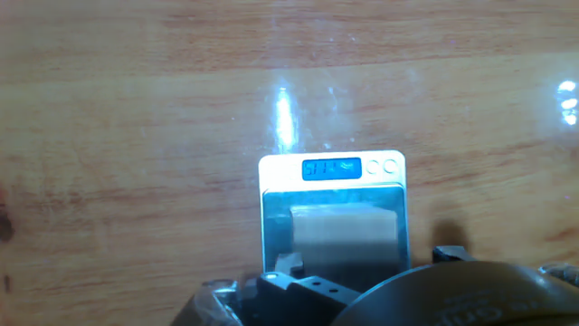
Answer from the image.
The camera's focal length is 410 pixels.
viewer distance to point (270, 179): 34.1 cm
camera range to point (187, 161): 35.0 cm
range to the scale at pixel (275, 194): 33.6 cm
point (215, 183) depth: 35.0 cm
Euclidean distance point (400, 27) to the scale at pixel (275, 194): 17.9 cm
